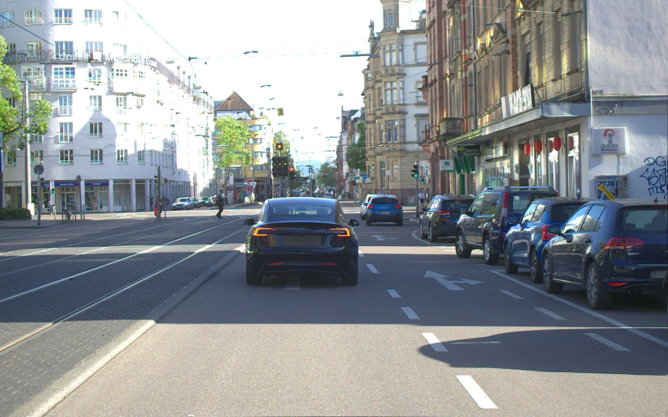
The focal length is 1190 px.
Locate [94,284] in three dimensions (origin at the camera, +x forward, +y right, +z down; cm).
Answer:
(1970, -392, 131)

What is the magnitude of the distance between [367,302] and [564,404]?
25.9ft

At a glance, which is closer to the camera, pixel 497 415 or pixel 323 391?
pixel 497 415

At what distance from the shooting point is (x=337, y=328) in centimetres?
1408

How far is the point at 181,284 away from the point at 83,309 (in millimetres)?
3621

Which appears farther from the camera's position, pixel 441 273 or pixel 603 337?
pixel 441 273

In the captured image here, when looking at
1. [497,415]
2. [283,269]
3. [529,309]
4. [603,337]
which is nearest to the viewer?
[497,415]

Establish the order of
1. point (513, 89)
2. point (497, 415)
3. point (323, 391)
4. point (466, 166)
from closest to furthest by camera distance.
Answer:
point (497, 415), point (323, 391), point (513, 89), point (466, 166)

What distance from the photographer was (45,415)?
8.51 m

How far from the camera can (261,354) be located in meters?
11.7

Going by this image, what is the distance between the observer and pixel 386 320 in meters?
14.8

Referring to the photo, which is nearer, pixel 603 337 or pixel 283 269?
pixel 603 337

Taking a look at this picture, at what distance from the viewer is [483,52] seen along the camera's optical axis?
2346 inches

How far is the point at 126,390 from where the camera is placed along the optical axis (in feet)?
31.8

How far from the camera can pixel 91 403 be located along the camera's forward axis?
9113 mm

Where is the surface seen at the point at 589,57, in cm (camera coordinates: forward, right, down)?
(3695, 799, -454)

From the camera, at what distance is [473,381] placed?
1031 cm

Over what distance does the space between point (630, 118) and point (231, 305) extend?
21.1m

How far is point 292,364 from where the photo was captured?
437 inches

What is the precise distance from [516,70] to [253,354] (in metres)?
38.7

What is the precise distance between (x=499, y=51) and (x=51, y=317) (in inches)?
1657

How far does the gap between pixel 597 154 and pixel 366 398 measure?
26761 millimetres

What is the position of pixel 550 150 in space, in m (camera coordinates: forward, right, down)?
(42.42, 7.78, -1.91)
